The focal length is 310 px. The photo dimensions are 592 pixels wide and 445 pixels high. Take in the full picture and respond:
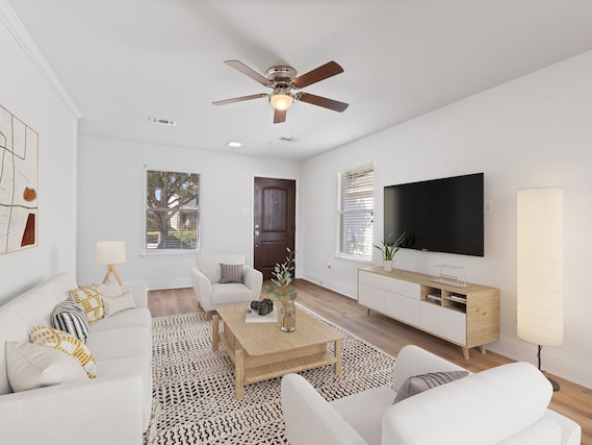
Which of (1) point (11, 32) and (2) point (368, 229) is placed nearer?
(1) point (11, 32)

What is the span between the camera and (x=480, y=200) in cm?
317

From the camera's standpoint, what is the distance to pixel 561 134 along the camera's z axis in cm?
270

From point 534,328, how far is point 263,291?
386cm

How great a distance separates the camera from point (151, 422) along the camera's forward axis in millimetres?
1916

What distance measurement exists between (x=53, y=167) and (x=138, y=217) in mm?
2318

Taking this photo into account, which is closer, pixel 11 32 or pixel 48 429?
pixel 48 429

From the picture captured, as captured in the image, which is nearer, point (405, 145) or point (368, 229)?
point (405, 145)

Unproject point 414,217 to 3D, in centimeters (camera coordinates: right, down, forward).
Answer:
(150, -6, 392)

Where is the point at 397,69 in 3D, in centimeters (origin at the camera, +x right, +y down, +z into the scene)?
(91, -138, 278)

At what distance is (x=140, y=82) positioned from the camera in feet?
9.98

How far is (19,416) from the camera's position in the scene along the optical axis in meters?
1.14

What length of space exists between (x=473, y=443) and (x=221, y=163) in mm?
5781

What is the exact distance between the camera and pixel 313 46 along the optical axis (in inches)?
95.4

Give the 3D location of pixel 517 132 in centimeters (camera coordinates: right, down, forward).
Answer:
(212, -86, 299)

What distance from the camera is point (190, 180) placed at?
18.9ft

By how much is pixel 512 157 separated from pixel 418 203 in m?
1.08

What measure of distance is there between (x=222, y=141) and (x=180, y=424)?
4.27 m

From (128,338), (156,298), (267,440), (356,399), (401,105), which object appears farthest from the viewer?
(156,298)

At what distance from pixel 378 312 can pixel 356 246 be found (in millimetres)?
1483

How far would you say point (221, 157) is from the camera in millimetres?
5979

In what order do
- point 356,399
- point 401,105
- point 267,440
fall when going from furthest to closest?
point 401,105
point 267,440
point 356,399

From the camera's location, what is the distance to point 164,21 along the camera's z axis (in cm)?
213
